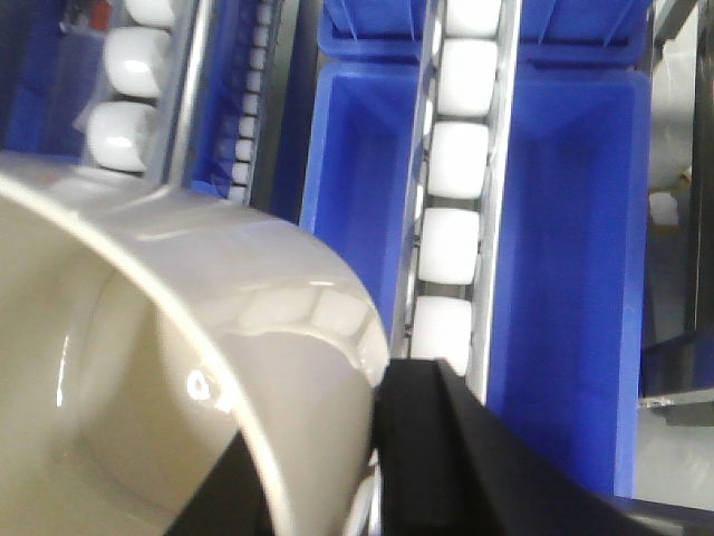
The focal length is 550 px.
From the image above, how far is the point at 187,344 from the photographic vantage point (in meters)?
0.165

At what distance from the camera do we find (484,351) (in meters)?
0.213

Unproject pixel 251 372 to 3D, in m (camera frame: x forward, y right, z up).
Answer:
(0.075, -0.014, -0.016)

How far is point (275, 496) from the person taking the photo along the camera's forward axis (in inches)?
2.92

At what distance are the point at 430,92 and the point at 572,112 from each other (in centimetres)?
45.4

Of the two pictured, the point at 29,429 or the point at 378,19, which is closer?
the point at 29,429

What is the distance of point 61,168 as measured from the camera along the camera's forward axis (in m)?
0.114

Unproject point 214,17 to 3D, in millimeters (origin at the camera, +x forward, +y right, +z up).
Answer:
(271, -68, 116)

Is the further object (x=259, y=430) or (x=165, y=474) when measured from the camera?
(x=165, y=474)

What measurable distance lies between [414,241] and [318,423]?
0.476 feet

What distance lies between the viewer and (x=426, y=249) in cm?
22.0

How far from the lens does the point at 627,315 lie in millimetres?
520

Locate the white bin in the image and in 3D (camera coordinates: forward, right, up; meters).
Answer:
(169, 370), at (0.159, -0.053, -0.033)

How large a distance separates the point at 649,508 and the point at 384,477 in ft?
0.712

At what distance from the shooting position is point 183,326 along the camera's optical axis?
0.071m

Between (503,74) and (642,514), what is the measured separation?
198 millimetres

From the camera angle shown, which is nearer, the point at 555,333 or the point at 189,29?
the point at 189,29

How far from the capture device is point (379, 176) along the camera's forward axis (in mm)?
735
